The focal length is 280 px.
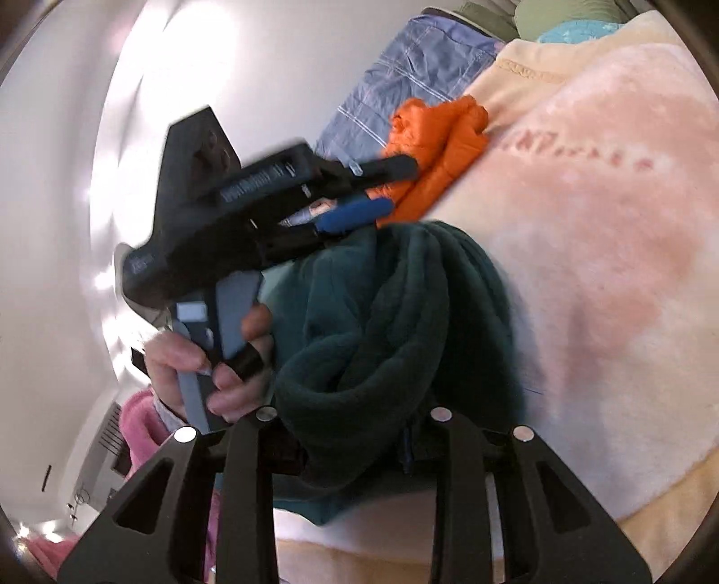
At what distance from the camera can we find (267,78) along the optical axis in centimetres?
111.2

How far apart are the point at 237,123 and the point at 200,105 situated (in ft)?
1.110

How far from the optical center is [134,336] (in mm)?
2898

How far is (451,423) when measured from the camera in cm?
7.5

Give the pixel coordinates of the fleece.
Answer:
(396, 324)

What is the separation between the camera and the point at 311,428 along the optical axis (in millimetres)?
74

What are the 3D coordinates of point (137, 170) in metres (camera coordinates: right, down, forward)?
(-1.728, -0.979, 1.520)

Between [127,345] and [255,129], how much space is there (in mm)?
3836

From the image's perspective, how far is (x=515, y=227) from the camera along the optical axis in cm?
17.6

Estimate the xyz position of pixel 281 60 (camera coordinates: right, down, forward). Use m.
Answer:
(-0.394, -1.241, 1.042)

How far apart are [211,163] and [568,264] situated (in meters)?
0.201

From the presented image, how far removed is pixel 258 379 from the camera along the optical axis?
0.428 feet

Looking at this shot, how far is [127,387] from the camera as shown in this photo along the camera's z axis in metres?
3.262

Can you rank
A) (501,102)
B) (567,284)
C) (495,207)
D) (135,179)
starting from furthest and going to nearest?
(135,179), (501,102), (495,207), (567,284)

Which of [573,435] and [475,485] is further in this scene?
[573,435]

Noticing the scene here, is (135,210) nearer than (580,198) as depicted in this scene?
No

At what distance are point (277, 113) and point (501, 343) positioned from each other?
61.74 inches

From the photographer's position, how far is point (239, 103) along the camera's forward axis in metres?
1.206
